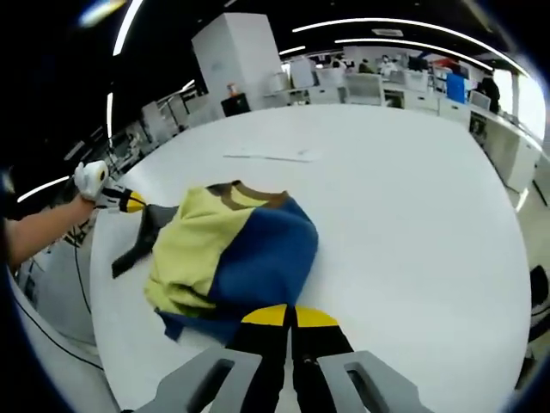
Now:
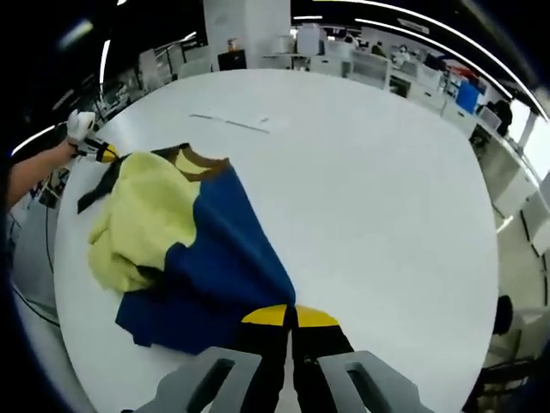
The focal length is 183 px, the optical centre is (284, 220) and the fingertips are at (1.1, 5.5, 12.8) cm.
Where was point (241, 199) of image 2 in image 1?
[305, 224]
